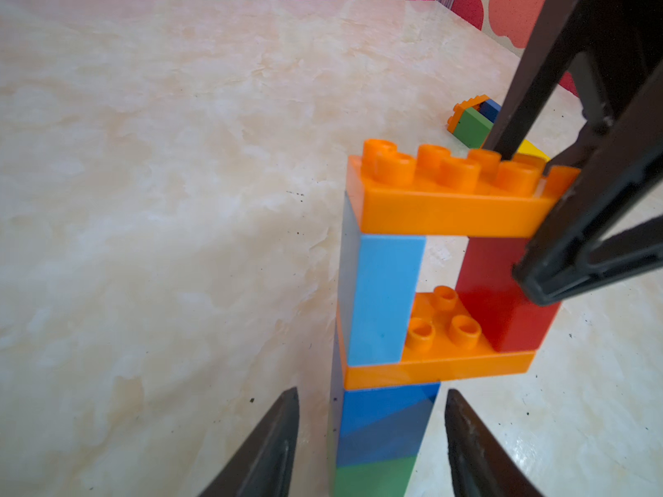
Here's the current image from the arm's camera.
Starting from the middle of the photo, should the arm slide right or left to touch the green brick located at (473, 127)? right
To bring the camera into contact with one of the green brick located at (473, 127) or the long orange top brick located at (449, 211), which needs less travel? the long orange top brick
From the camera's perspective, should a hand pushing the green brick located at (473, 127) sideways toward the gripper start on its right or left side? right
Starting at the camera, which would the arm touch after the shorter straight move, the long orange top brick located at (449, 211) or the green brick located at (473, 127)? the long orange top brick
